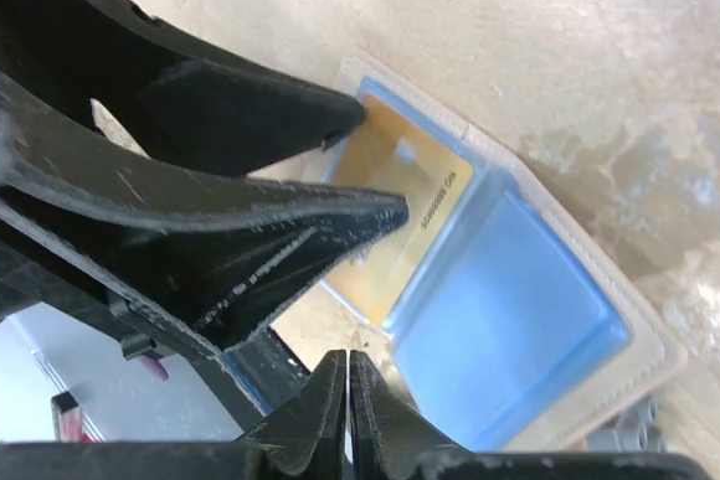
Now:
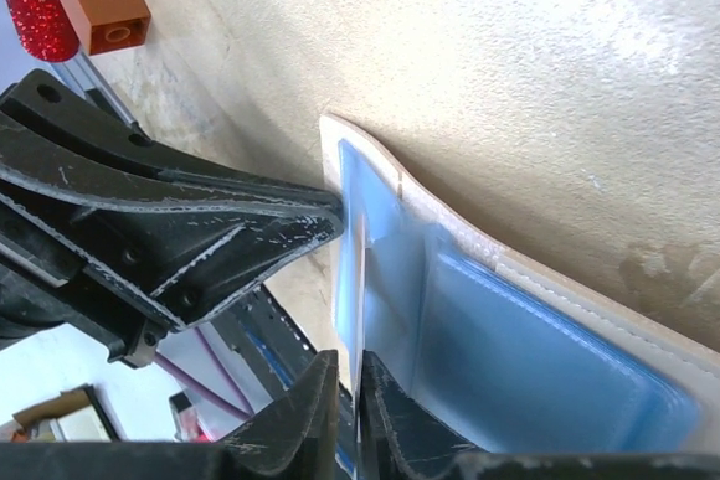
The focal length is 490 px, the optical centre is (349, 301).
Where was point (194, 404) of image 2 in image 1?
[80, 404]
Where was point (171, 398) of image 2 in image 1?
[54, 398]
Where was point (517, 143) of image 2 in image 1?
[444, 66]
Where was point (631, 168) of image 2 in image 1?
[523, 77]
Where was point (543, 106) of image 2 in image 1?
[464, 35]
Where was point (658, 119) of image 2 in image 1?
[541, 40]
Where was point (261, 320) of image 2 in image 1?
hidden
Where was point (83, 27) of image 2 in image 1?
out of view
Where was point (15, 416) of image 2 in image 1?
out of view
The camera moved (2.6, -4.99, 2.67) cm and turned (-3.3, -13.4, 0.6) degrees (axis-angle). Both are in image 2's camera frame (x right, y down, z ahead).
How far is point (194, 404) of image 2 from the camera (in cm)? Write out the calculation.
Same point in image 1: (80, 404)
Lens distortion: small
With the camera's turn undone = (80, 404) rotated by (3.3, 13.4, -0.6) degrees = (217, 369)
Disparity in y = 369 - 404 = -35 px
Pixels from centre = 369 - 301 = 68 px
Depth = (focal length · move down - pixels from centre · move ahead) / disparity = (490 · (-4.99) - 68 · 2.67) / (-35) = (-2445.1 - 181.56) / (-35) = -2626.66 / (-35) = 75.0 cm
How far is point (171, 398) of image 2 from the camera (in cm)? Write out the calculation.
Same point in image 1: (54, 398)
Lens distortion: small
With the camera's turn undone = (54, 398) rotated by (3.3, 13.4, -0.6) degrees = (196, 363)
Disparity in y = 363 - 398 = -35 px
Pixels from centre = 363 - 301 = 62 px
Depth = (focal length · move down - pixels from centre · move ahead) / disparity = (490 · (-4.99) - 62 · 2.67) / (-35) = (-2445.1 - 165.54) / (-35) = -2610.64 / (-35) = 74.6 cm
